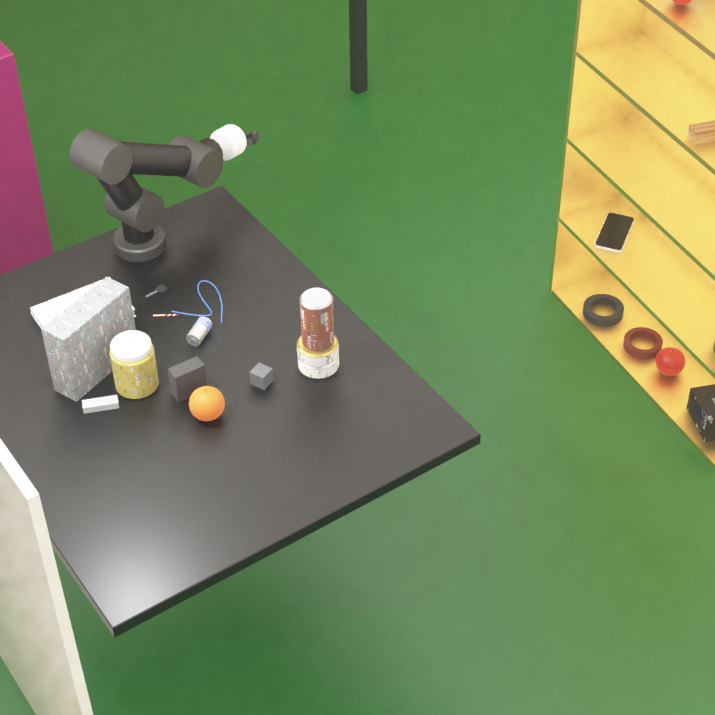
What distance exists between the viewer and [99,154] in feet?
9.933

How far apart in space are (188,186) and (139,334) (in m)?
1.716

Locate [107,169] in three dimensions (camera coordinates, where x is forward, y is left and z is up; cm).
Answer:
(304.0, 52.2, 39.4)

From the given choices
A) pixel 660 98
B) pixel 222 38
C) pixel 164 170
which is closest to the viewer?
pixel 164 170

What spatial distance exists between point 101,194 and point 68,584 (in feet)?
5.025

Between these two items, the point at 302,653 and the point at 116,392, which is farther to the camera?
the point at 302,653

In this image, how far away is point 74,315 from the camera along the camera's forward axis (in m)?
2.894

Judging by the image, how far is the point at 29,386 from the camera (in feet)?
9.826

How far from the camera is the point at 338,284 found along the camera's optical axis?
421.8 centimetres

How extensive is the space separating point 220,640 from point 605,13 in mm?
1780

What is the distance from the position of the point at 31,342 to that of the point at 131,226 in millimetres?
346

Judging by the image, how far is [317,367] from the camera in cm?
297.2

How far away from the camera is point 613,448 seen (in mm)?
3733

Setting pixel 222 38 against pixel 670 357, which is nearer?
pixel 670 357

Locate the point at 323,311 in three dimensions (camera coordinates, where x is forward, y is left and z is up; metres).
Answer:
(2.881, 0.067, 0.091)

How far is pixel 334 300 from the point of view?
3.178 meters

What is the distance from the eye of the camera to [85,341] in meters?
2.903
